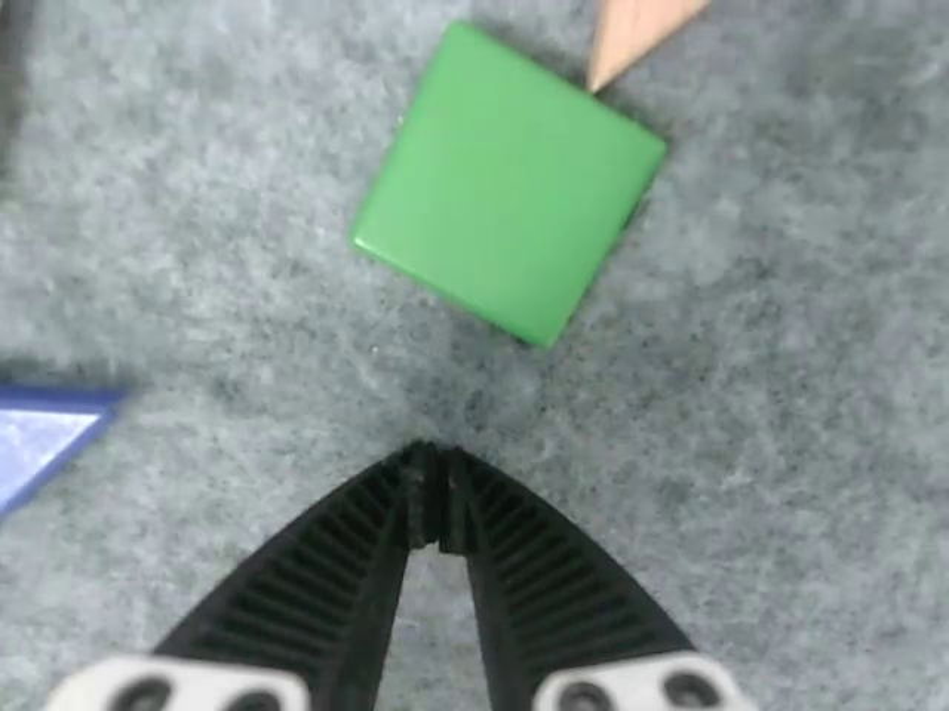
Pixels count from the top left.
In a horizontally flipped copy of this photo, which side of the tan triangle @ (633, 25) would the purple triangle @ (48, 425) be on: left or right?
right

To narrow the gap between the purple triangle @ (48, 425) and the tan triangle @ (633, 25) by nudging only the tan triangle @ (633, 25), which side of the tan triangle @ (633, 25) do you touch, left or right, in the camera's view?
right

